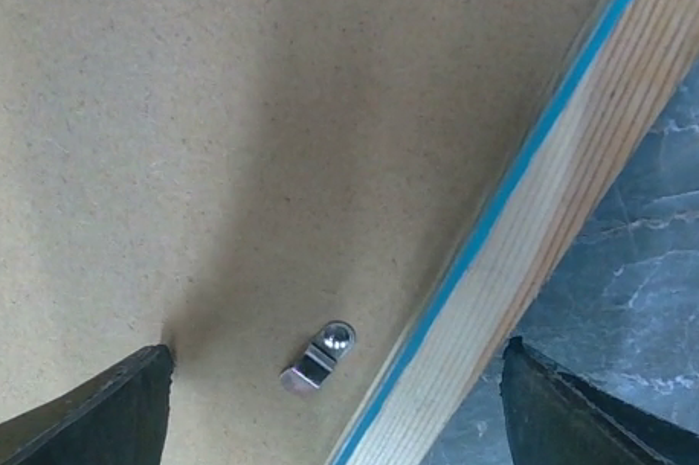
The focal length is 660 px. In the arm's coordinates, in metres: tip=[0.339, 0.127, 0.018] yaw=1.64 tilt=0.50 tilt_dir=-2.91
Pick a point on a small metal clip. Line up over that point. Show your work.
Small metal clip: pixel (310, 369)
Going straight down, the gripper lands at: (338, 339)
Offset right in the image: about -0.007 m
Offset up in the image: about -0.008 m
Image right, in the arm's axes = (cos(yaw), sin(yaw)) = (cos(1.64), sin(1.64)) = (-0.069, 0.998)
Image up, in the arm's axes = (-sin(yaw), cos(yaw)) = (-0.998, -0.069)
Move = offset right * image right + offset up * image up = -0.007 * (-0.069, 0.998) + (-0.008) * (-0.998, -0.069) = (0.008, -0.006) m
Target = tip + move = (0.339, 0.127) + (0.008, -0.006) = (0.347, 0.121) m
Distance to move = sqrt(0.008^2 + (-0.006)^2) = 0.010 m
Lined up before moving (within 0.02 m)? 0.010 < 0.02, so yes
